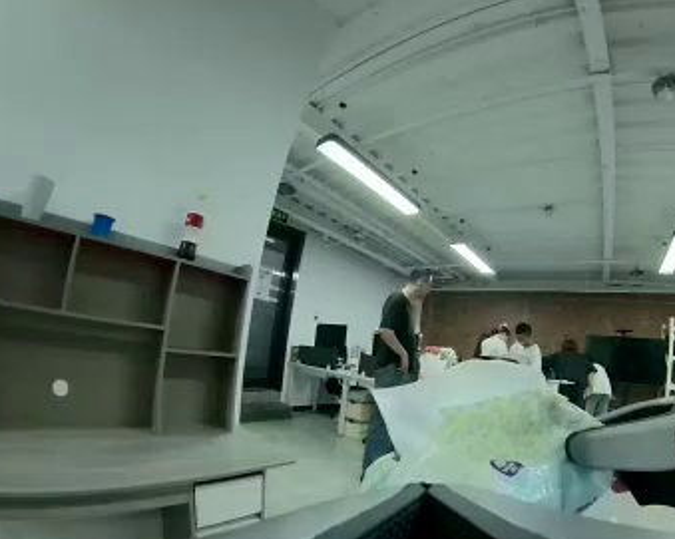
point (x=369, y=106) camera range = 2403 mm
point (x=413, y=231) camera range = 4418 mm
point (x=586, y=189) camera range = 2340 mm
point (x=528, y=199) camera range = 2875 mm
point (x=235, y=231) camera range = 1264 mm
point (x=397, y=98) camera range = 2245 mm
